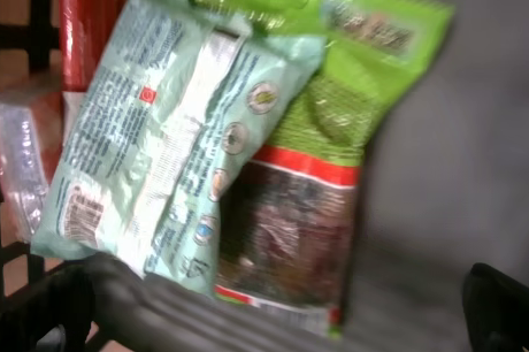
left or right to line up w/ the pinkish packet at (15, 152)? left
How far ahead of the fingertips, in the direction they point, is the pinkish packet at (15, 152) in cm? Roughly is fine. Digits only. 6
Figure out the distance from the fingertips to the pale green packet at (165, 139). Report lengths in cm. Roughly is fine. Digits only. 8
